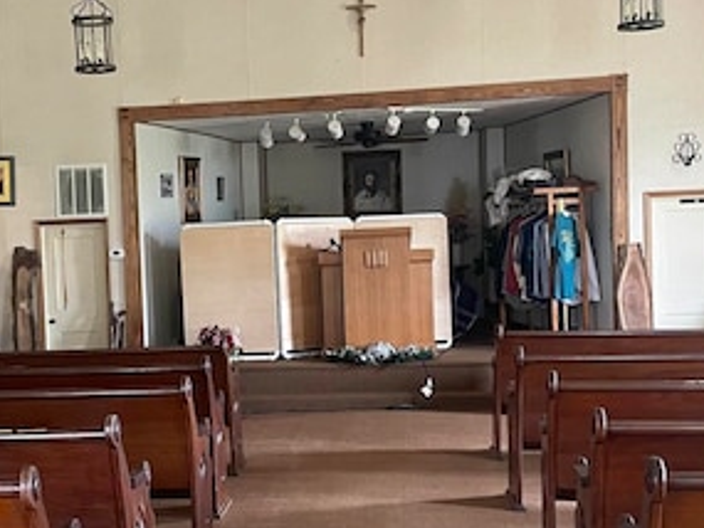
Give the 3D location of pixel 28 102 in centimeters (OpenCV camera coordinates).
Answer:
(-278, -139, 872)

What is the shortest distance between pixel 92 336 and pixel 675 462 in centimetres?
653

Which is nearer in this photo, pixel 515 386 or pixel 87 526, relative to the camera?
pixel 87 526

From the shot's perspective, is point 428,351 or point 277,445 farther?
point 428,351

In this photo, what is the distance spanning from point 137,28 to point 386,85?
7.06 feet

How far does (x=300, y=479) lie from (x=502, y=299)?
5306 millimetres

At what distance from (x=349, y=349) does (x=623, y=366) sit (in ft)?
13.5

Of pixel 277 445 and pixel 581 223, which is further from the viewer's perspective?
pixel 581 223

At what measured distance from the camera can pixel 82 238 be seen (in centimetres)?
886

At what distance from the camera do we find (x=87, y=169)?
874cm

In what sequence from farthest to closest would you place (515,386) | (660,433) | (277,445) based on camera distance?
(277,445) → (515,386) → (660,433)

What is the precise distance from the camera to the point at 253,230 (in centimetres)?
937

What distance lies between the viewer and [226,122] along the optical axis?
9778 millimetres

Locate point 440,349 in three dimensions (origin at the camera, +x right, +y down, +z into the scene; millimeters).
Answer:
(773, 763, 9401)

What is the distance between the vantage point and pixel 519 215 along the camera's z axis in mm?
10117

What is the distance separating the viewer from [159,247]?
9.77 metres

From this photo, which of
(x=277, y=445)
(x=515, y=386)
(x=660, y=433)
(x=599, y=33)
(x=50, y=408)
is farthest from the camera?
(x=599, y=33)

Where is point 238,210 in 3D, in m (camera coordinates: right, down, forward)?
(-1.41, -0.65, 12.71)

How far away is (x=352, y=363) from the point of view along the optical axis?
8.65 metres

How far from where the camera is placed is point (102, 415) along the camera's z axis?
411 cm

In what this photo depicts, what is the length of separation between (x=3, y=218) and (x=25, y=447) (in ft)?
19.6

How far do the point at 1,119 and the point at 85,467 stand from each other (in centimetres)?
620

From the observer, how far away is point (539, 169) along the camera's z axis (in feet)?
35.3
